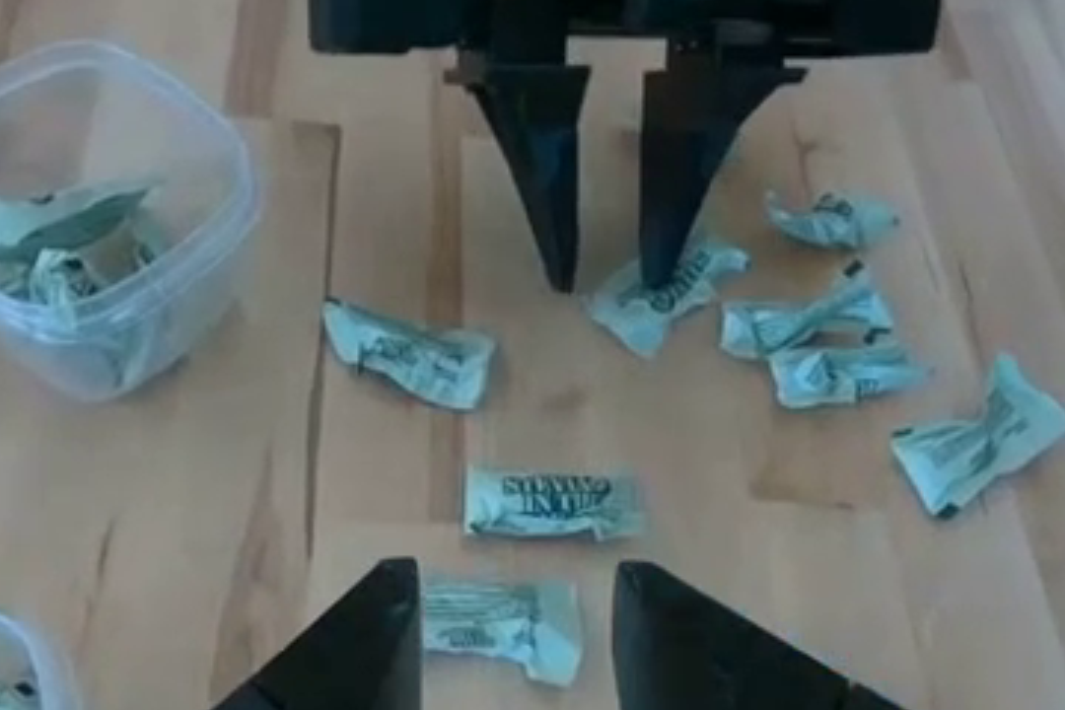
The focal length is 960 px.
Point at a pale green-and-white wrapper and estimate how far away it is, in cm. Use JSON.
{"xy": [436, 362], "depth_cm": 29.1}
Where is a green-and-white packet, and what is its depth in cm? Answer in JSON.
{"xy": [962, 454], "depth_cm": 29.8}
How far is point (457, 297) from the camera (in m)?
0.314
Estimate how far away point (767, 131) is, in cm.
37.0
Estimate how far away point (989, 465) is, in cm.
29.8
